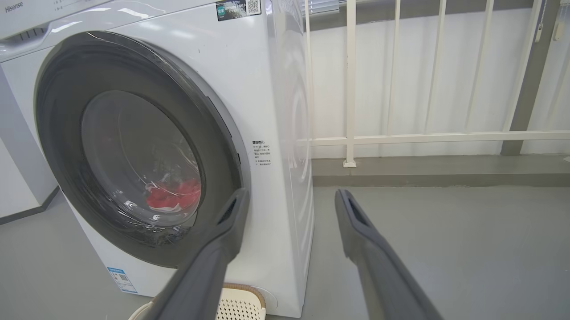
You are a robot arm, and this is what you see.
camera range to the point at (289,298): 49.5 cm
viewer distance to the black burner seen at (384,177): no black burner in view
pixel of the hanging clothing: can't see any hanging clothing
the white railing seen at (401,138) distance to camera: 106.0 cm
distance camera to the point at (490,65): 93.6 cm
